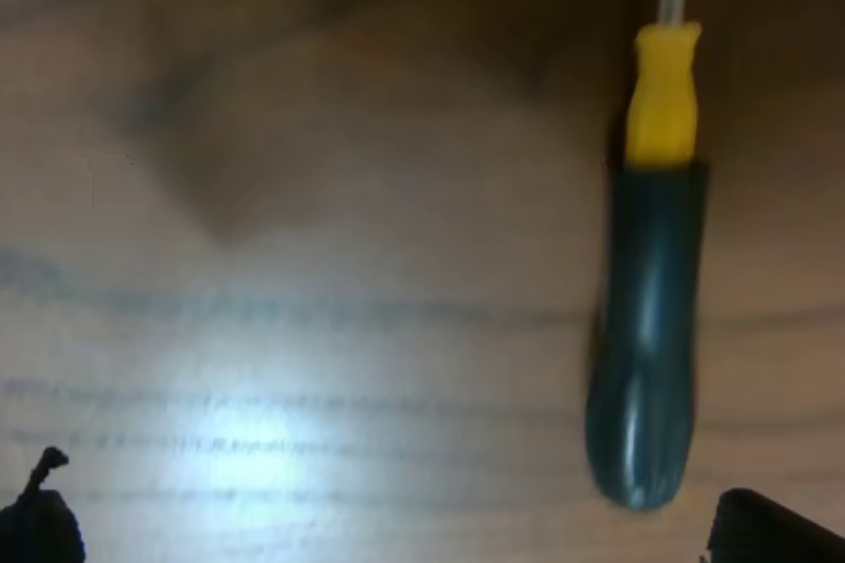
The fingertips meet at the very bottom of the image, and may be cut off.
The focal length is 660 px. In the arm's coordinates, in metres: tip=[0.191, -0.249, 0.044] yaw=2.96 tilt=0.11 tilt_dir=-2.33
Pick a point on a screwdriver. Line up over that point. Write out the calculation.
Screwdriver: at (640, 409)
Where the gripper would land: (373, 377)
Offset right in the image ≈ 0.054 m
Offset up in the image ≈ 0.001 m
Image right, in the arm's axes = (cos(yaw), sin(yaw)) = (cos(2.96), sin(2.96)) = (-0.984, 0.181)
Image up, in the arm's axes = (-sin(yaw), cos(yaw)) = (-0.181, -0.984)
Move = offset right · image right + offset up · image up = 0.054 · (-0.984, 0.181) + 0.001 · (-0.181, -0.984) = (-0.053, 0.009) m
Target = tip + move = (0.191, -0.249) + (-0.053, 0.009) = (0.138, -0.240) m
Distance to move = √((-0.053)² + 0.009²) = 0.054 m
Already lined up (within 0.02 m)? 0.054 ≥ 0.02, so no
